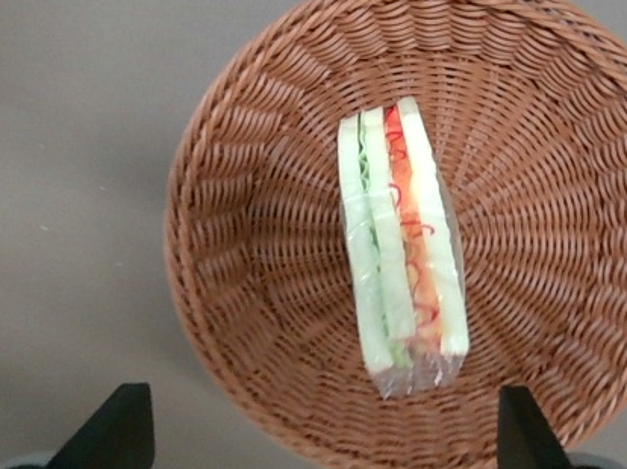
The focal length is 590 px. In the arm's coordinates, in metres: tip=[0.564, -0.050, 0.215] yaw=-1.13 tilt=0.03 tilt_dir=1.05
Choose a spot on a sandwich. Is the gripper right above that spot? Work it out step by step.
Sandwich: pixel (400, 251)
Spot straight below the gripper: (350, 283)
Gap right in the picture ≈ 0.024 m
Gap up in the picture ≈ 0.014 m
Picture right, in the arm's axes = (cos(yaw), sin(yaw)) = (cos(-1.13), sin(-1.13)) = (0.427, -0.904)
Picture up, in the arm's axes = (-sin(yaw), cos(yaw)) = (0.904, 0.427)
Move = gap right × picture right + gap up × picture up = 0.024 × (0.427, -0.904) + 0.014 × (0.904, 0.427) = (0.023, -0.016) m
Target = tip + move = (0.564, -0.050) + (0.023, -0.016) = (0.587, -0.066) m
Length of the move = √(0.023² + (-0.016)²) = 0.028 m
Lined up (within 0.02 m)? 0.028 ≥ 0.02, so no
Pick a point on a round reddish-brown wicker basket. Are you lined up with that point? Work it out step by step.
Round reddish-brown wicker basket: pixel (567, 214)
Spot straight below the gripper: (350, 283)
Gap right in the picture ≈ 0.129 m
Gap up in the picture ≈ 0.018 m
Picture right, in the arm's axes = (cos(yaw), sin(yaw)) = (cos(-1.13), sin(-1.13)) = (0.427, -0.904)
Picture up, in the arm's axes = (-sin(yaw), cos(yaw)) = (0.904, 0.427)
Move = gap right × picture right + gap up × picture up = 0.129 × (0.427, -0.904) + 0.018 × (0.904, 0.427) = (0.071, -0.109) m
Target = tip + move = (0.564, -0.050) + (0.071, -0.109) = (0.635, -0.159) m
Length of the move = √(0.071² + (-0.109)²) = 0.130 m
Lined up (within 0.02 m)? 0.130 ≥ 0.02, so no
